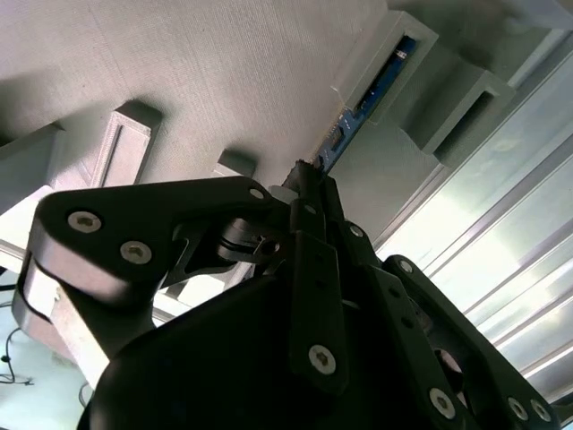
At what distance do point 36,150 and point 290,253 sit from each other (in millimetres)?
129

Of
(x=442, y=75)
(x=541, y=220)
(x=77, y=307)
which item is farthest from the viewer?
(x=541, y=220)

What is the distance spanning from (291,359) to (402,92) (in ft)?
0.41

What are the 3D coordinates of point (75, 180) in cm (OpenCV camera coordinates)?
(-10.5, -1.6, 17.6)

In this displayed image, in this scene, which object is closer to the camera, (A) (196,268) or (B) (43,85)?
(A) (196,268)

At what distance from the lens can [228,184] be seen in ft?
0.38

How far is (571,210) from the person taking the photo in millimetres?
181

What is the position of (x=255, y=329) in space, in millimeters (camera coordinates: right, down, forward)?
(-6, 25, 74)

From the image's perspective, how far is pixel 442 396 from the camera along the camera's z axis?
0.228 ft

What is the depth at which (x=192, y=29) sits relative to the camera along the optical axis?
138mm

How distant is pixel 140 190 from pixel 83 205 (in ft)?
0.05

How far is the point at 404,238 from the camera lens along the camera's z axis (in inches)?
7.61

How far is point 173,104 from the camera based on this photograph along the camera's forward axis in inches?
6.06

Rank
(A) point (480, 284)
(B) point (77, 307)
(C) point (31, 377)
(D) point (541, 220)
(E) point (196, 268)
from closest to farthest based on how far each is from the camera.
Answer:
1. (B) point (77, 307)
2. (E) point (196, 268)
3. (D) point (541, 220)
4. (A) point (480, 284)
5. (C) point (31, 377)

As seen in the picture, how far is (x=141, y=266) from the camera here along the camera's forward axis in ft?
0.24

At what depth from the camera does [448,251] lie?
197 mm

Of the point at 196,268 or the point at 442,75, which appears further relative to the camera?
the point at 442,75

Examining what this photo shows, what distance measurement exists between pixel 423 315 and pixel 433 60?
100mm

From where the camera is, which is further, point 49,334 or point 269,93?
point 269,93

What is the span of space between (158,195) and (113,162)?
0.268ft

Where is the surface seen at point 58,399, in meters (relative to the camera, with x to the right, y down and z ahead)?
(-1.024, 0.844, 1.583)

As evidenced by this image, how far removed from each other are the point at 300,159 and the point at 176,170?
0.06 metres

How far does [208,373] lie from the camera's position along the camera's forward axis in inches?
2.41
